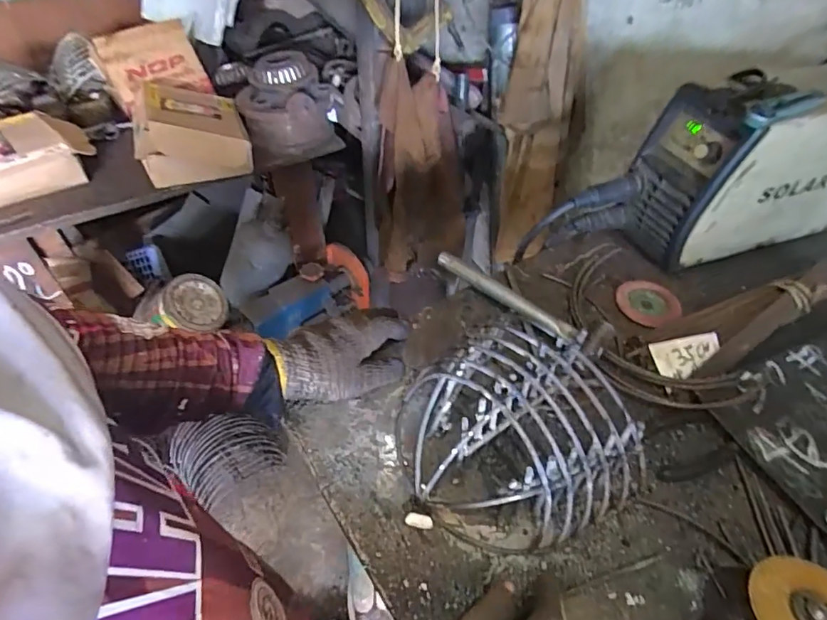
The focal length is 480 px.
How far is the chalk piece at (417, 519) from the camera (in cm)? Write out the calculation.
Endpoints: (404, 518), (433, 524)
Real size: about 2.7 cm
Apparent size = sqrt((433 - 404)^2 + (524 - 518)^2) = 30 px
Distance = focal length * real size / apparent size = 480 * 2.7 / 30 = 43.2 cm
